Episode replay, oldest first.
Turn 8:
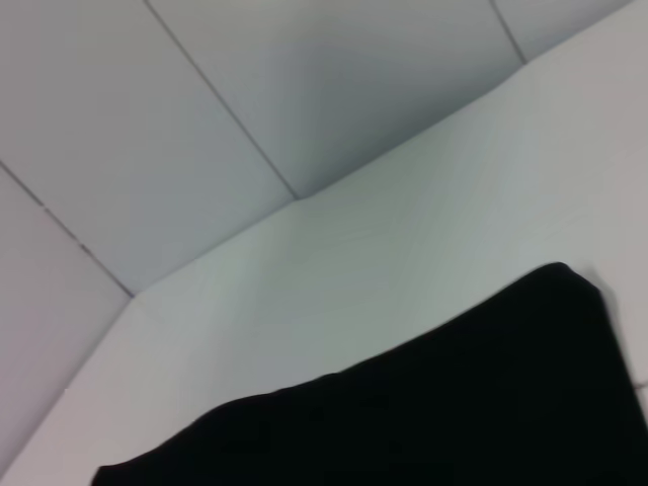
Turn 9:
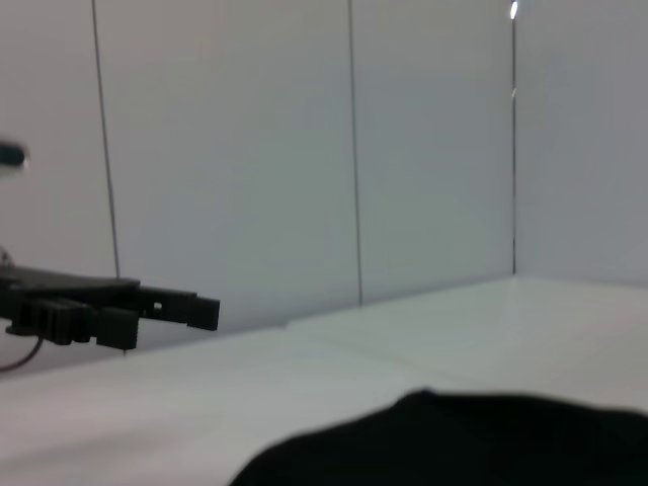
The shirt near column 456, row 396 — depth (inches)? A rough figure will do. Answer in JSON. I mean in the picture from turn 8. {"answer_in": 16}
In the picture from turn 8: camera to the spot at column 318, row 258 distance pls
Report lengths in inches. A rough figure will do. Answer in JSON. {"answer_in": 29}
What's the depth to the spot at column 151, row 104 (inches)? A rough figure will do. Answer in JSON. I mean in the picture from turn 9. {"answer_in": 32}
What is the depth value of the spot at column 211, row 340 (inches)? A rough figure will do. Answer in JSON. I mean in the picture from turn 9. {"answer_in": 33}
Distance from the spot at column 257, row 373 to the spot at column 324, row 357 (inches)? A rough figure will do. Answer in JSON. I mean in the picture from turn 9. {"answer_in": 3}
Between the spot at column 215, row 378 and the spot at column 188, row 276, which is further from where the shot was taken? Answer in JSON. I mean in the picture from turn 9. {"answer": "spot at column 188, row 276"}
